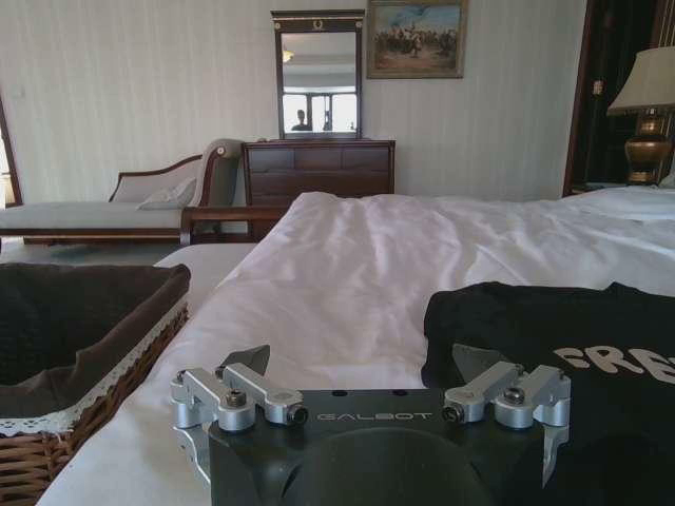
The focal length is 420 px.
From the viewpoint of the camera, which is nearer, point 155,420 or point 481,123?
point 155,420

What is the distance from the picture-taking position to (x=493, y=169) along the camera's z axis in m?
3.528

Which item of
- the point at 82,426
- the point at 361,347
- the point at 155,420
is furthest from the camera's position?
the point at 361,347

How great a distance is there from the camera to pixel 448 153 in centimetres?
349.2

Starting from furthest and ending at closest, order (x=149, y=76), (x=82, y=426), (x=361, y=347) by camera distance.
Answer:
(x=149, y=76) > (x=361, y=347) > (x=82, y=426)

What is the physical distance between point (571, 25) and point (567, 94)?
51.2cm

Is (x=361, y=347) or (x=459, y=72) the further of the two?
(x=459, y=72)

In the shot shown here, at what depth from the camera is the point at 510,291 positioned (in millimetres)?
548

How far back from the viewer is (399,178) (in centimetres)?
353.8

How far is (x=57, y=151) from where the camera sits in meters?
3.413

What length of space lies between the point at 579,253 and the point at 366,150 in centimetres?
239.9

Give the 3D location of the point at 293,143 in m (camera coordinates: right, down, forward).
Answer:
(-0.324, -0.839, 3.017)

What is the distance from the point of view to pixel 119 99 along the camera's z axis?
333.0cm

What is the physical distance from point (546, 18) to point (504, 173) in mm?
1224

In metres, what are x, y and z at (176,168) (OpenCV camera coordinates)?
(-1.301, -0.735, 3.335)

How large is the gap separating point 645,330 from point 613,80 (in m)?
3.592

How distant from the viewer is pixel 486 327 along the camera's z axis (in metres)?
0.432

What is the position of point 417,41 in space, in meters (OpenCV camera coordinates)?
(0.621, -1.721, 3.261)

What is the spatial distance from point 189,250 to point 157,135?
7.461ft

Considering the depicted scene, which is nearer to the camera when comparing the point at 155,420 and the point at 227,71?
the point at 155,420

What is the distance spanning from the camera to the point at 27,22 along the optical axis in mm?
3182

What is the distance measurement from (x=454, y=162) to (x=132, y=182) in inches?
104.97

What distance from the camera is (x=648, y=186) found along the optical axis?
86.04 inches
